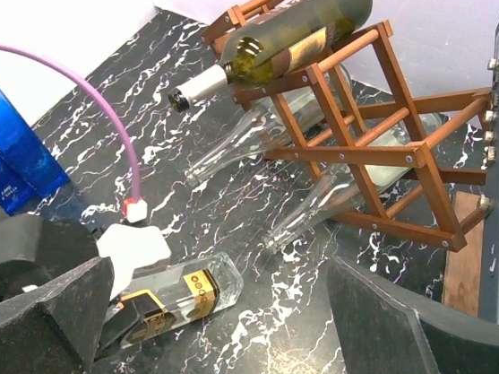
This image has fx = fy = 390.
Facing the lens head-on, would the wine bottle at (335, 196) be off to your left or right? -> left
If this image were rotated 180 degrees, which side of the gripper would the wine bottle at (335, 196) be on, right or left? -> left
Is a right pan the correct fix for the wine rack at (353, 153) being off-centre? -> yes
If the wine rack at (353, 153) gets towed away from the middle of the image, which side goes first, right or left? -> right
